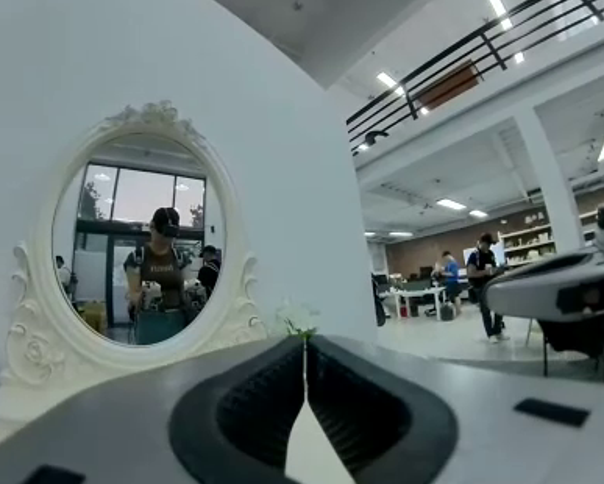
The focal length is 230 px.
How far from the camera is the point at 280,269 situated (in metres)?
0.76

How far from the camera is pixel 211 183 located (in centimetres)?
67.8

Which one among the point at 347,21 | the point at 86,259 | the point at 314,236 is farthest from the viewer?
the point at 347,21

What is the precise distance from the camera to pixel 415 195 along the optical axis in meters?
4.39

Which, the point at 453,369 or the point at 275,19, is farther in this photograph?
the point at 275,19

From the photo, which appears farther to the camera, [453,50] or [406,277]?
[406,277]

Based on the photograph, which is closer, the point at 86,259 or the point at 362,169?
the point at 86,259

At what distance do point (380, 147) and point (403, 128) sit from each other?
1.441 ft

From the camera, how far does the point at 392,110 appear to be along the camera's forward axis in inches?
124.28

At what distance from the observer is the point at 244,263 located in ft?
2.15

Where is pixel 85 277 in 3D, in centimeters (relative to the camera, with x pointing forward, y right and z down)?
(45.1, -52.4, 9.9)

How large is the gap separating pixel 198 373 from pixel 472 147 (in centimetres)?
342.4

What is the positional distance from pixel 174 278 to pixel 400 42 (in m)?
5.44

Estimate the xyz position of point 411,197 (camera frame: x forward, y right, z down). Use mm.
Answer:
(4318, 2155, -846)

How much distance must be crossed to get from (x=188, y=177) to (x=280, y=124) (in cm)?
46.9

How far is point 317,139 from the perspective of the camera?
1.04m

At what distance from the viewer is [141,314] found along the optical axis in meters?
0.52

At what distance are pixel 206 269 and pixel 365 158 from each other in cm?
319.3

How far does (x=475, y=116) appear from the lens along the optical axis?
6.507 feet

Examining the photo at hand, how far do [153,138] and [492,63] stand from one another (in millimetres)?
3635

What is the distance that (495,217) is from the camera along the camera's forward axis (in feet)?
17.06

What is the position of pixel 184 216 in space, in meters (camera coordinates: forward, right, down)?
(0.627, -0.335, -0.069)

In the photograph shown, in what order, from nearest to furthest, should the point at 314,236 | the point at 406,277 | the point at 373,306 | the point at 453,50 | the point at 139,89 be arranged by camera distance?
1. the point at 139,89
2. the point at 314,236
3. the point at 373,306
4. the point at 453,50
5. the point at 406,277
